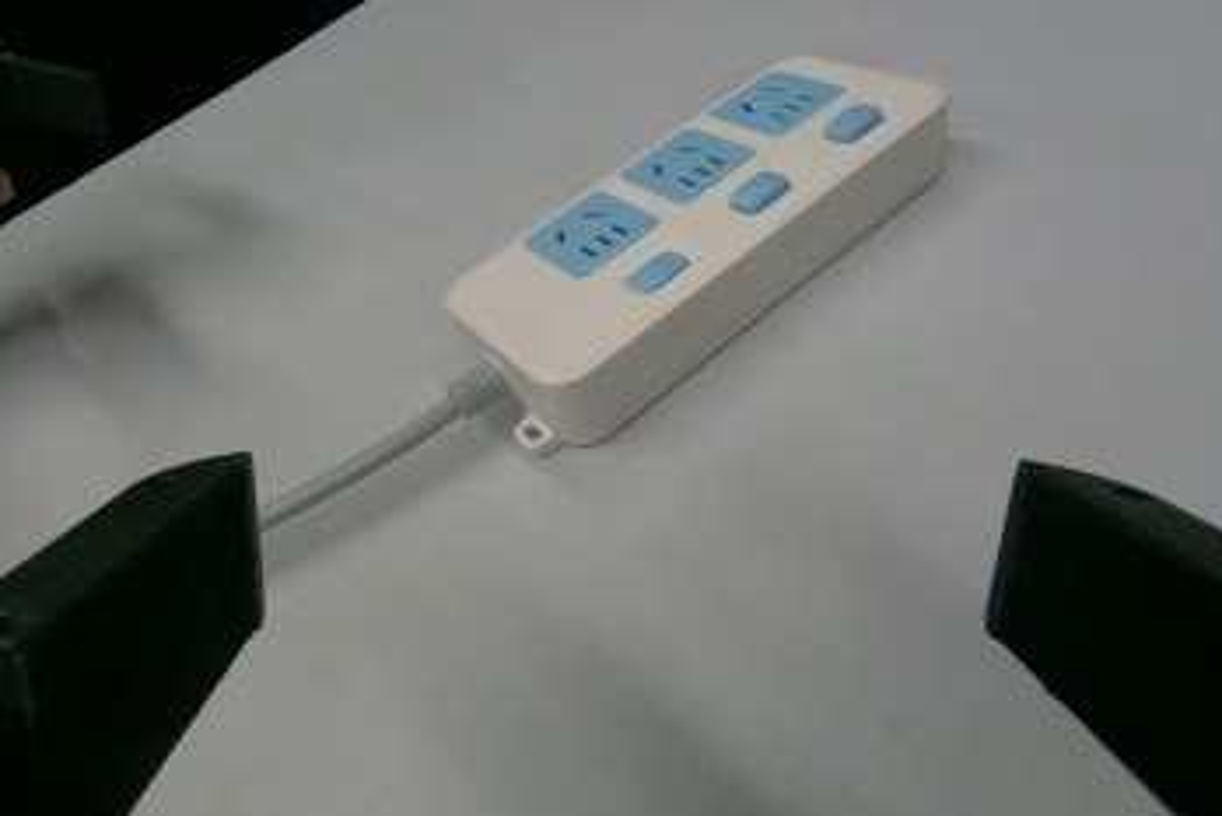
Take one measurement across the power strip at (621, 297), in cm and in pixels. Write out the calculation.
Actual span: about 22.3 cm
Opposite edges: (344, 488), (929, 85)
Span in pixels = sqrt((929 - 344)^2 + (488 - 85)^2) = 710 px
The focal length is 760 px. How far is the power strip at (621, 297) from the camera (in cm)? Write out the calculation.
Depth = focal length * actual span / span in pixels = 760 * 22.3 / 710 = 23.9 cm
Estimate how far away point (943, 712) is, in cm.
15.1
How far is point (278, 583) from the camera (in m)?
0.23
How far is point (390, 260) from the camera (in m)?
0.33
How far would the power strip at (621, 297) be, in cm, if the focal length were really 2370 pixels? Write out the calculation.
Depth = focal length * actual span / span in pixels = 2370 * 22.3 / 710 = 74.4 cm
